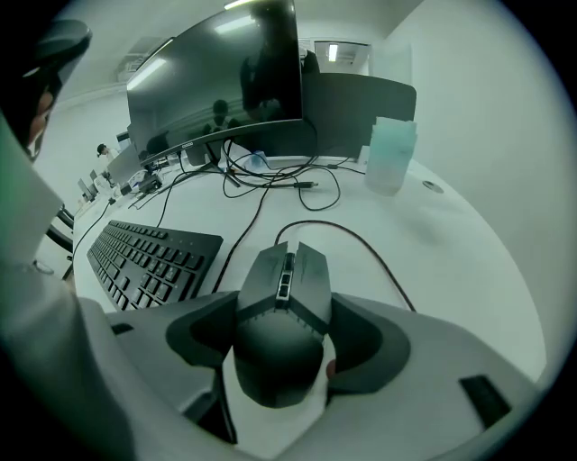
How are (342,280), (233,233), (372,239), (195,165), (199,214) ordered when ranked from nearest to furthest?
(342,280)
(372,239)
(233,233)
(199,214)
(195,165)

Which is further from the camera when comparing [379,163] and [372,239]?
[379,163]

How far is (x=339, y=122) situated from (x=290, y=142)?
15.4 cm

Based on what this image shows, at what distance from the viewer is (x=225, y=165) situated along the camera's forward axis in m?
0.356

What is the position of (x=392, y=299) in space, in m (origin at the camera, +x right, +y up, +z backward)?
(0.102, -0.070, -0.105)

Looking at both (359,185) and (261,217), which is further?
(359,185)

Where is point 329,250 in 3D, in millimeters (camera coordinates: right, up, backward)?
(48, -27, -156)

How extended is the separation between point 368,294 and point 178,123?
0.541m

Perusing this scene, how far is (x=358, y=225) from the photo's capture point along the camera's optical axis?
179 mm

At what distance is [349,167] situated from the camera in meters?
0.328

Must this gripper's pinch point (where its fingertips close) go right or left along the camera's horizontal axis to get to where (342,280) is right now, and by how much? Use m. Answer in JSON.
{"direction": "right", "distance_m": 0.062}

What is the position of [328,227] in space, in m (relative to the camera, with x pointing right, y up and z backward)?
(0.055, 0.001, -0.182)

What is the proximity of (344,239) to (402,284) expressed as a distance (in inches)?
3.34

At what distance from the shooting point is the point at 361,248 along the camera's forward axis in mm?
153

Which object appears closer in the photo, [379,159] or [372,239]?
[372,239]

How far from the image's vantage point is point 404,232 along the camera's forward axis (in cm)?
16.1

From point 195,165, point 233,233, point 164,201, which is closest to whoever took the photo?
point 233,233

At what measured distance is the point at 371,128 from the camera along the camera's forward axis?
28.9cm

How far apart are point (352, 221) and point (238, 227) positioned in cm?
16.7

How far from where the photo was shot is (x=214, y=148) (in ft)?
1.243

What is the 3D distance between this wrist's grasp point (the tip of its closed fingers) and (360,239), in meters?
0.119

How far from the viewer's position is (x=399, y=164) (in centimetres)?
17.7

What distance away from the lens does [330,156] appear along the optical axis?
1.256 ft

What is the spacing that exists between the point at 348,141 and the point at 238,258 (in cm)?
41.1

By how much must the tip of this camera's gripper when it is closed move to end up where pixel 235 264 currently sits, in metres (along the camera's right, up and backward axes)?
(-0.055, 0.010, -0.045)

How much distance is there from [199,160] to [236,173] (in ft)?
1.014
